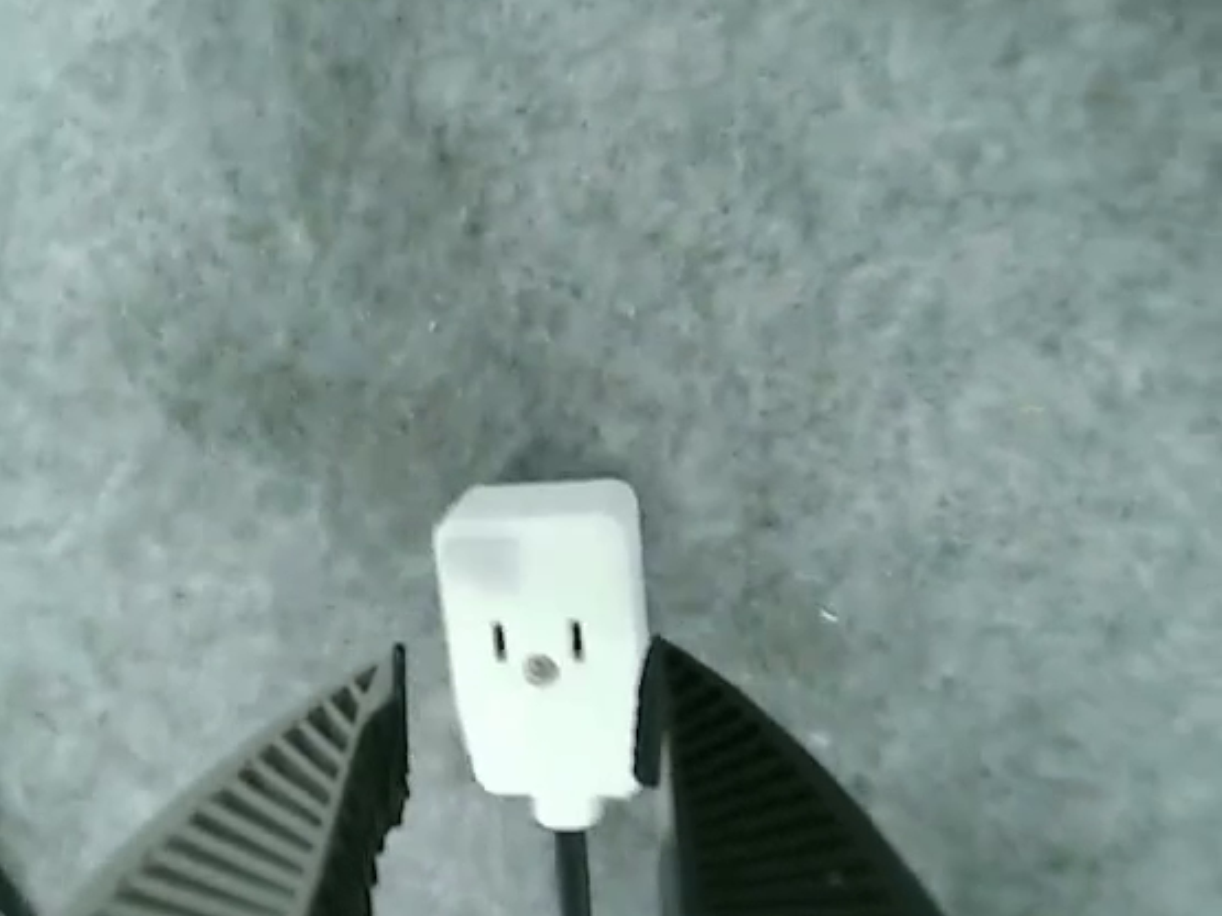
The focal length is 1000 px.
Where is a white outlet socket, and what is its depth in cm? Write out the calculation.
Position in the image: (544, 619)
Endpoints: (532, 483), (558, 830)
Span in the image = sqrt((558 - 532)^2 + (830 - 483)^2) = 348 px
True span: about 6.3 cm
Distance from the camera = focal length * true span / span in the image = 1000 * 6.3 / 348 = 18.1 cm
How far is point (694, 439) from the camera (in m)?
0.165
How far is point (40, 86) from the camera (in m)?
0.166
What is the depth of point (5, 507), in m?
0.193
